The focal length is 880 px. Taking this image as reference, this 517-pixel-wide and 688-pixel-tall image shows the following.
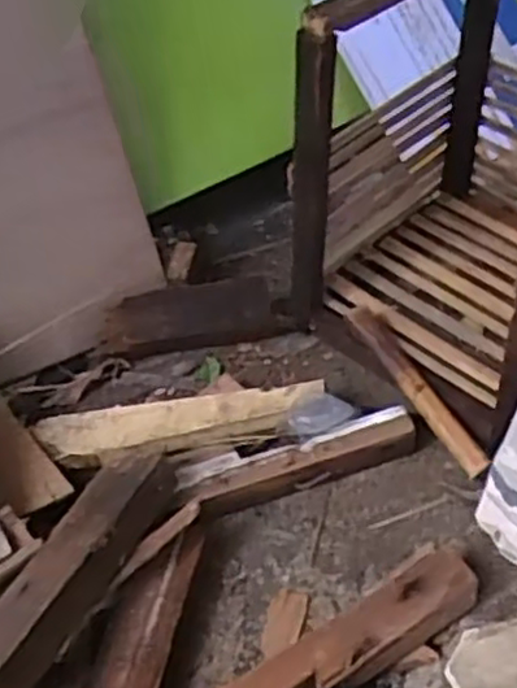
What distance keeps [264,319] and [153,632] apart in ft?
1.175

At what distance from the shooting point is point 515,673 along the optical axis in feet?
2.317

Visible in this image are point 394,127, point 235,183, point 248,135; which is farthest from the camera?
point 248,135

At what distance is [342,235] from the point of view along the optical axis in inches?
39.39

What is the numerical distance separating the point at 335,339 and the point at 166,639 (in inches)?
14.90

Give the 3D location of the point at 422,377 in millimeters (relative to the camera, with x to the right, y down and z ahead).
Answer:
(166, 33, 878)

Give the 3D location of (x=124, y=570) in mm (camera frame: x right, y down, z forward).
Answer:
(-109, 186, 735)

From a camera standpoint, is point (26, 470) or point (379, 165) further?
point (379, 165)

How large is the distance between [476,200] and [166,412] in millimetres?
474

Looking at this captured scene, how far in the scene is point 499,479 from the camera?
1.703 feet

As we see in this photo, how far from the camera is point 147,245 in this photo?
1.000 meters

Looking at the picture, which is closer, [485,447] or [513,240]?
[485,447]

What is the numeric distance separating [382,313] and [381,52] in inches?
15.00

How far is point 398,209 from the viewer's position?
1.031m

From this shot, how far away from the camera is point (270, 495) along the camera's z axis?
0.832 m

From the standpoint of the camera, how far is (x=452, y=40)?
1.170m

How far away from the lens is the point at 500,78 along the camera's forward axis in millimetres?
910

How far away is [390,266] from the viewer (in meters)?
1.005

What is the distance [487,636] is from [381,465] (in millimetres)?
194

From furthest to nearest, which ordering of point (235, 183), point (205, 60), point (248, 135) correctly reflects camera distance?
point (248, 135) → point (205, 60) → point (235, 183)

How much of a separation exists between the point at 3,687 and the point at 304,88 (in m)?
0.529

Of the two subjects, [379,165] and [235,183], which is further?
[235,183]

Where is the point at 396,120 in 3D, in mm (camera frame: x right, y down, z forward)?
(152, -246, 952)
